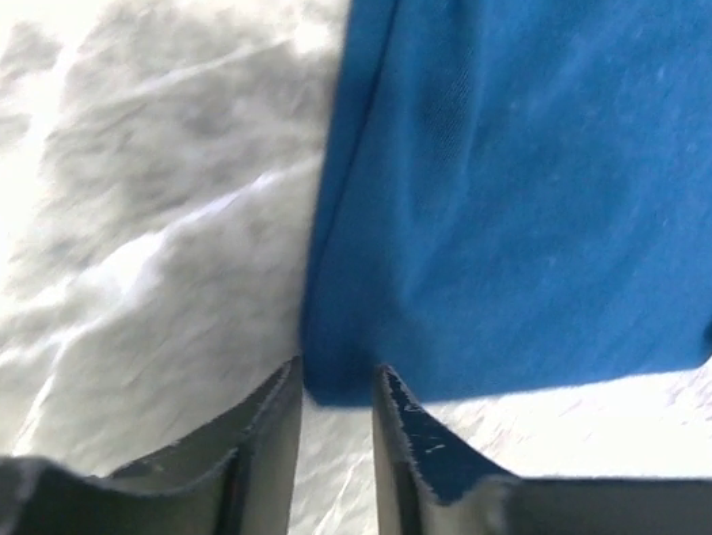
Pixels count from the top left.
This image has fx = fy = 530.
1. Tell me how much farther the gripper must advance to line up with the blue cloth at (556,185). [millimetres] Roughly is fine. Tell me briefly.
The blue cloth at (556,185) is 62 mm ahead.
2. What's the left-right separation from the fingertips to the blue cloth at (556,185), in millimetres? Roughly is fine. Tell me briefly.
70 mm to the right, approximately.
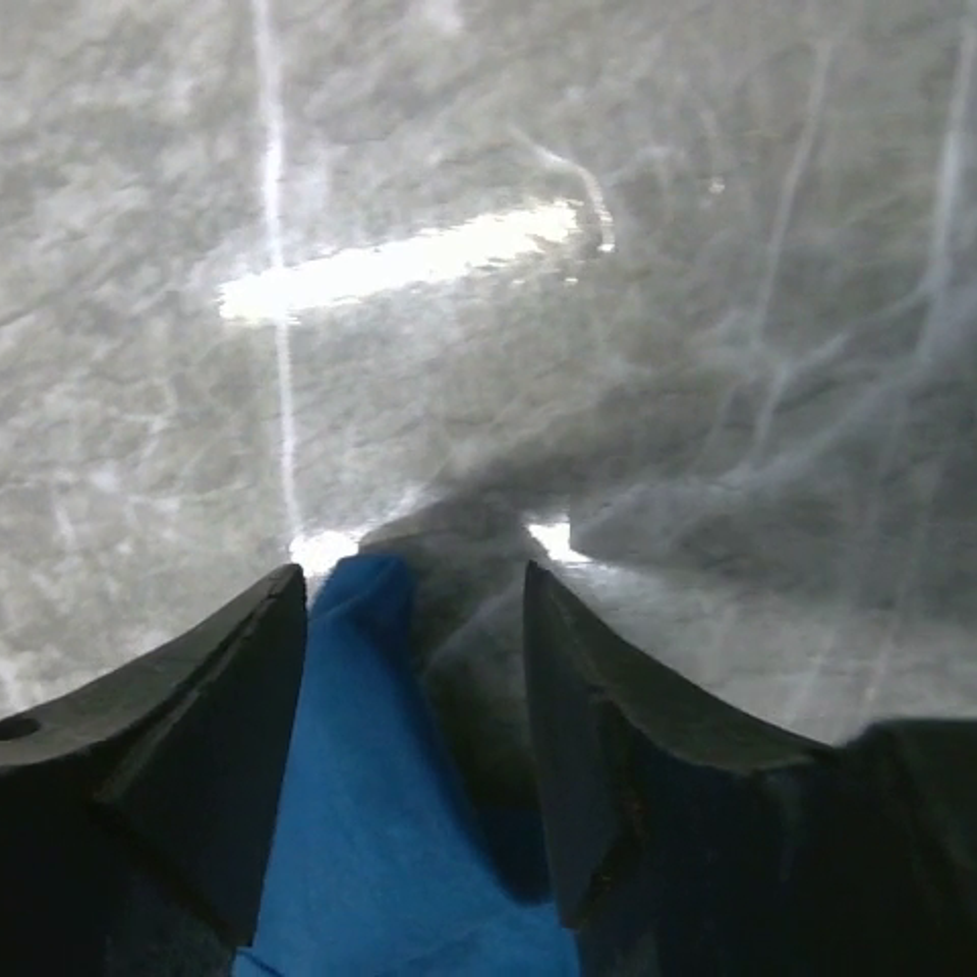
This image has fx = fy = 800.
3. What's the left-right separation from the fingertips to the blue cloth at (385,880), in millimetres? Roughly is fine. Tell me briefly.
5 mm to the left, approximately.
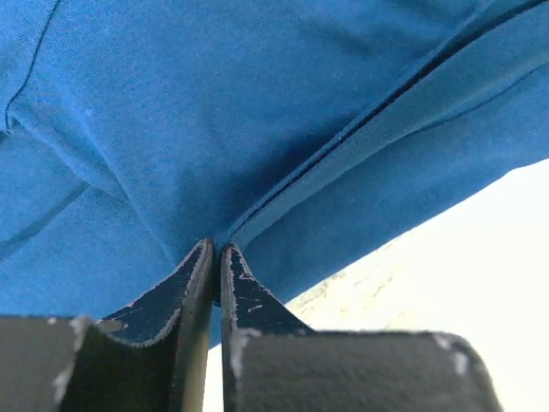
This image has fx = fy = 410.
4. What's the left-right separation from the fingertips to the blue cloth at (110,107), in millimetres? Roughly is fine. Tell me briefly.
39 mm to the left, approximately.
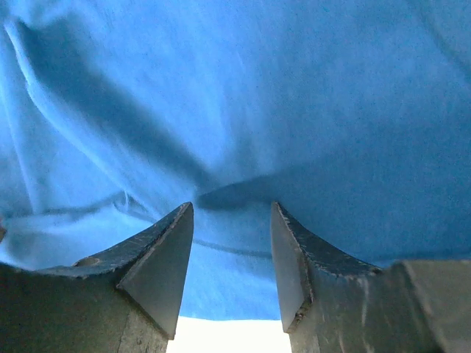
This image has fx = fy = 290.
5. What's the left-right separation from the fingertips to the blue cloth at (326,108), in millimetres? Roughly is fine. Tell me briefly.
41 mm to the right, approximately.
